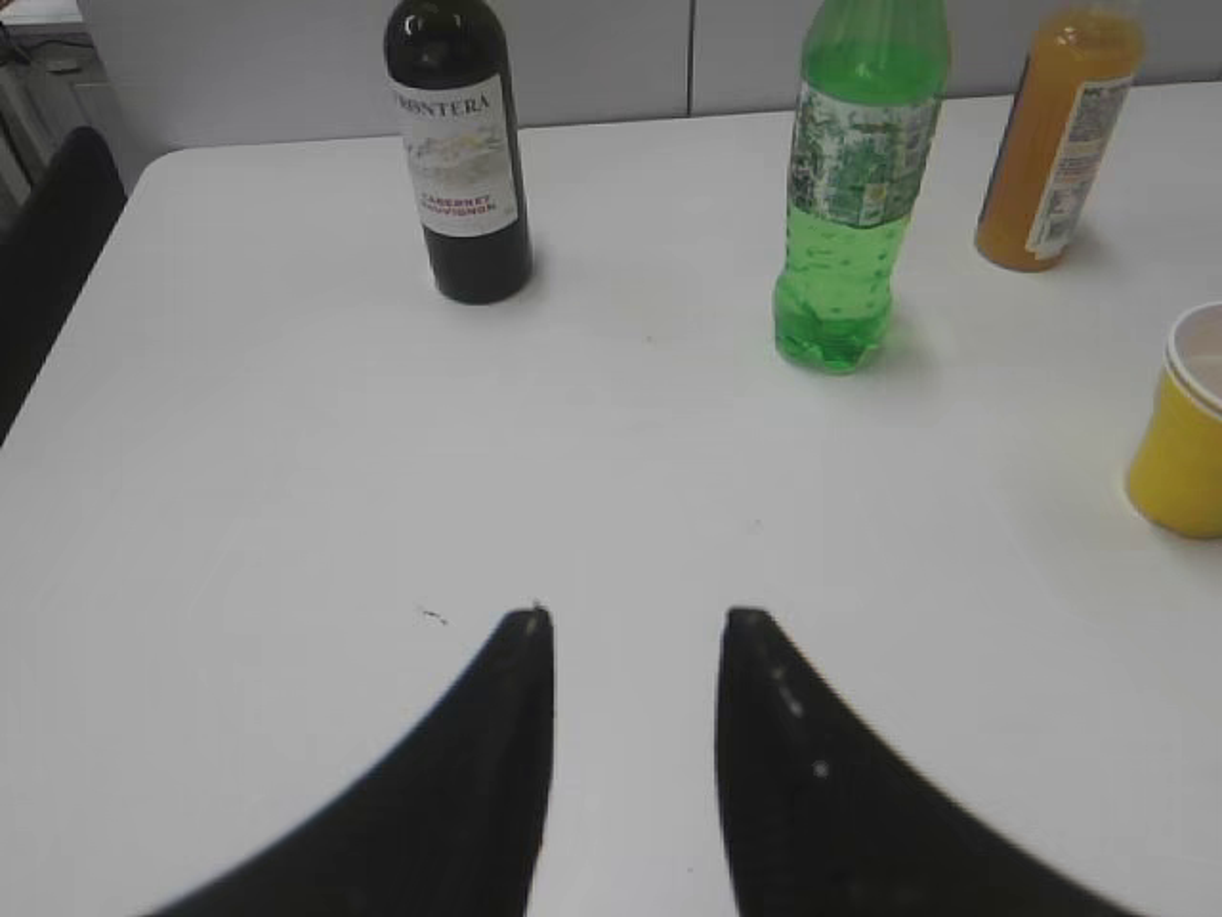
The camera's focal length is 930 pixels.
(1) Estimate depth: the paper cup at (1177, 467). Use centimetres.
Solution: 41
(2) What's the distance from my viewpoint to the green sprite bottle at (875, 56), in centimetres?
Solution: 38
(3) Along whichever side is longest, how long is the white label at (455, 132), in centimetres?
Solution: 8
